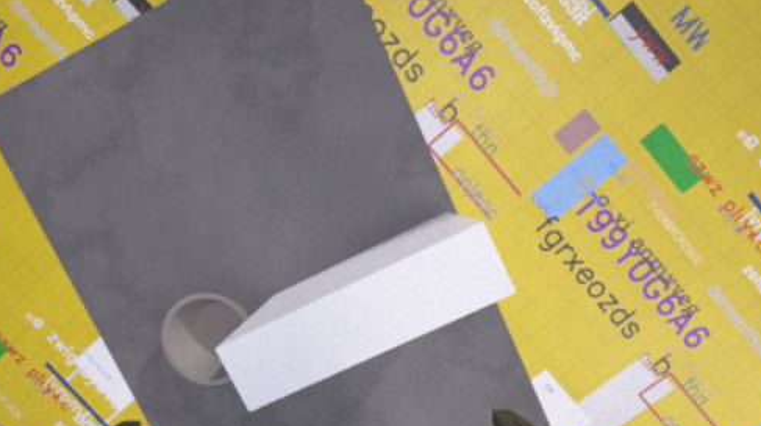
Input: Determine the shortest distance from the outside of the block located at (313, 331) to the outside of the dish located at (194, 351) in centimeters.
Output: 1.4 centimeters.
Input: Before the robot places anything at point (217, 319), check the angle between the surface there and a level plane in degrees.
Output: 0 degrees.
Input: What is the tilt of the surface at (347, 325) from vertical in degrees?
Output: 90 degrees.
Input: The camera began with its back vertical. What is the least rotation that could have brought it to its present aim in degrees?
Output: 87 degrees.
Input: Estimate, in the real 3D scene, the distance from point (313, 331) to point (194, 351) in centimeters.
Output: 16.1 centimeters.
